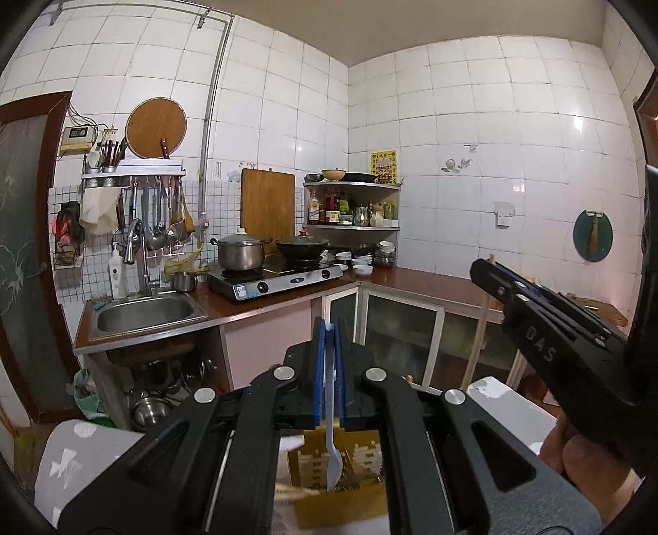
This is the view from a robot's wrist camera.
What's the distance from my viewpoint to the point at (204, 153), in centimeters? 126.3
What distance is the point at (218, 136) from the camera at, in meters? 1.315
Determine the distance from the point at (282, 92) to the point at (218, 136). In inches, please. 25.6
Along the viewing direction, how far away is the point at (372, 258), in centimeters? 200.1
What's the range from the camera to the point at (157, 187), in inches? 42.1
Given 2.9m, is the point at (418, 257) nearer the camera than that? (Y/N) Y
